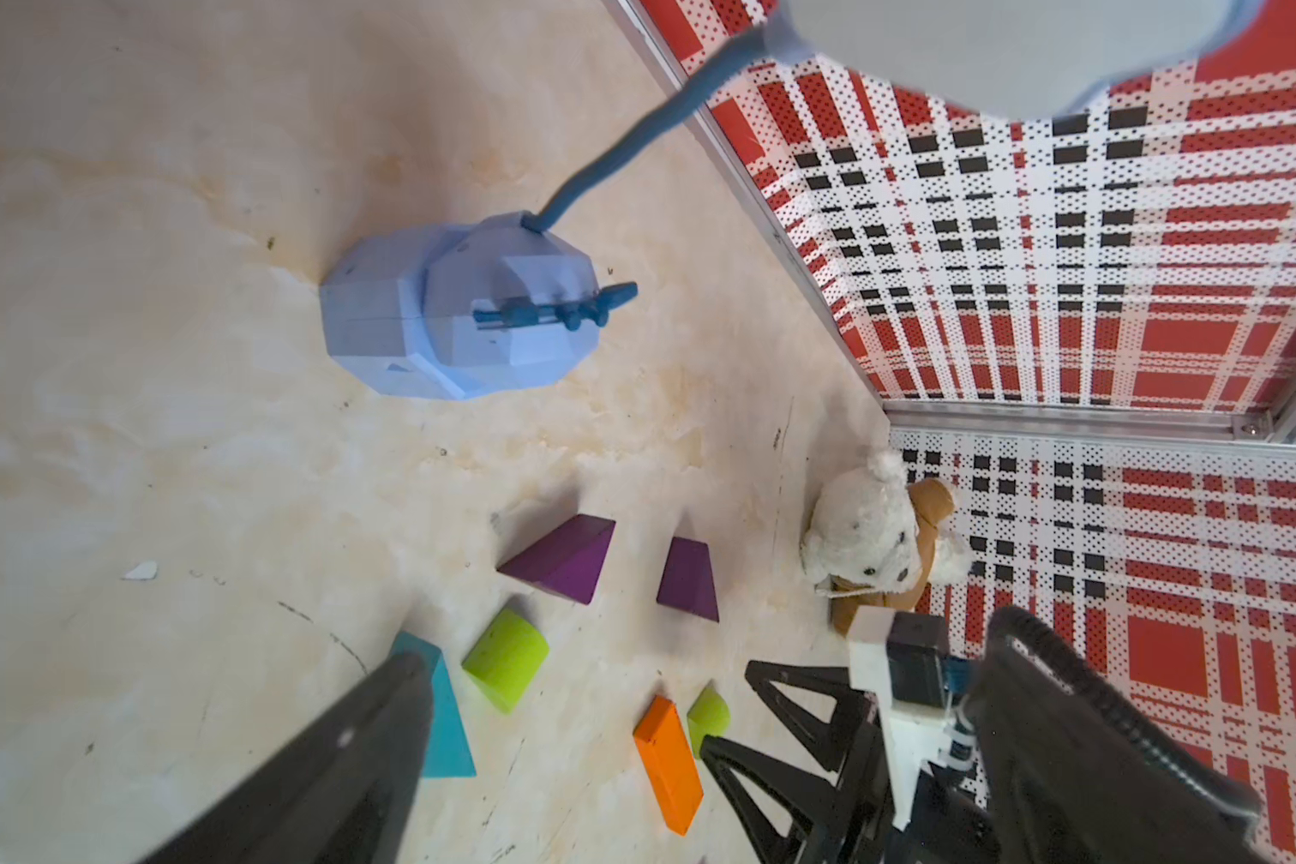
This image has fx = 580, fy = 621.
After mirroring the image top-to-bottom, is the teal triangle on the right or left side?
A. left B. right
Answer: A.
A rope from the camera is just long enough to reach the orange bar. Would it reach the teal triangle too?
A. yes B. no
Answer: A.
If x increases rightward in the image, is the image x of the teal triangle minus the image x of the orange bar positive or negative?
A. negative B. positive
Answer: A.
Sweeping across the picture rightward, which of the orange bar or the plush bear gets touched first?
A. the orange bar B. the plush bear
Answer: A.
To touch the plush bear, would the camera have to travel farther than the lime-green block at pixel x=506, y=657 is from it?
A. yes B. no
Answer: A.
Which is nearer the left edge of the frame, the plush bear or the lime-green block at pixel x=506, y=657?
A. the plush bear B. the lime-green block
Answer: B.
